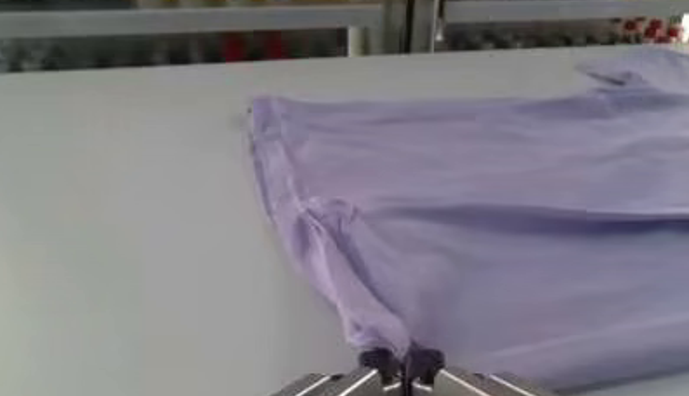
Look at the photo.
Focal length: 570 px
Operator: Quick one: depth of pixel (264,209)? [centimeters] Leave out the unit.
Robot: 33.0
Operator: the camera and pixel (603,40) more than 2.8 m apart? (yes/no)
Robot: No.
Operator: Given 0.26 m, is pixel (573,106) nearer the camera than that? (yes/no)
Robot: No.
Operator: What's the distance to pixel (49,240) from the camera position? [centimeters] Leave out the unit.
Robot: 29.9
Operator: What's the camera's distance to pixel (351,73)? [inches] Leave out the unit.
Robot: 20.6
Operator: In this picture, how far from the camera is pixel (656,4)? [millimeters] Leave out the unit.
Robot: 1183
